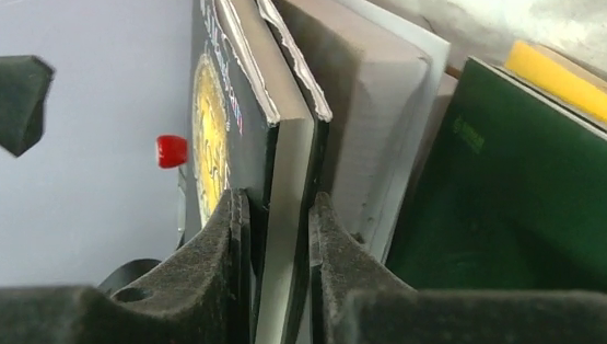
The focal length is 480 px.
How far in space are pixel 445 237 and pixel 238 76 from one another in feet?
0.335

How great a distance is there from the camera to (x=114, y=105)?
63.6 cm

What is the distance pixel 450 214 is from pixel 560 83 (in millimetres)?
60

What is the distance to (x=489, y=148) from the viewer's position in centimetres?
16.4

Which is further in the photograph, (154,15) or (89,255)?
(89,255)

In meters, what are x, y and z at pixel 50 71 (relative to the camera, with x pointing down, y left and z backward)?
(-0.049, 0.124, -0.229)

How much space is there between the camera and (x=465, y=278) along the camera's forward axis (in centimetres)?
16.7

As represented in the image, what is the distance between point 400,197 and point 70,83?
1.757 feet

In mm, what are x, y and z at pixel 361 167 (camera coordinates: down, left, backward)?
(-2, -22, -185)

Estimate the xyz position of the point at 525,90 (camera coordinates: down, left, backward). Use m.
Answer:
(-0.026, -0.071, -0.150)

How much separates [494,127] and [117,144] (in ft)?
1.959

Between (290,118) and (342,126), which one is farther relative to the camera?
(342,126)

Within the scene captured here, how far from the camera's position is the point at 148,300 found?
0.068 m

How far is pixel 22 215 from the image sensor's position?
0.645m

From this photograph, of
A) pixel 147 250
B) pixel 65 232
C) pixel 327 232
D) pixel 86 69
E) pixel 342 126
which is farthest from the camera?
pixel 147 250

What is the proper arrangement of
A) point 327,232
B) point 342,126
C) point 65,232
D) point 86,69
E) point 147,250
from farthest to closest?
point 147,250
point 65,232
point 86,69
point 342,126
point 327,232

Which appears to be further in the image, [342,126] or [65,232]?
[65,232]

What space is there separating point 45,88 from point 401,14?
19.2cm

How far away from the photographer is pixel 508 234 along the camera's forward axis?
5.81 inches

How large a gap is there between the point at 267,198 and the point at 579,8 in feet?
0.464

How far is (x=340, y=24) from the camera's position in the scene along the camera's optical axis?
18.3cm

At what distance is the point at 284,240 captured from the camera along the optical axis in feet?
0.428

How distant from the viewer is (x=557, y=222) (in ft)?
0.423
